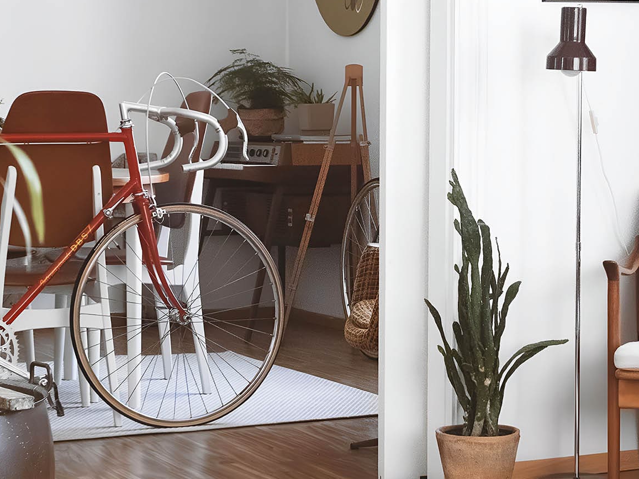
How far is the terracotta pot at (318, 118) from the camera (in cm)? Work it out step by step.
Opposite edges: (296, 109), (335, 109)
True size: about 18.3 cm
Size in the image = 335 - 296 = 39 px
Focal length: about 1330 px
Distance from the camera = focal length * true size / size in the image = 1330 * 18.3 / 39 = 624.1 cm
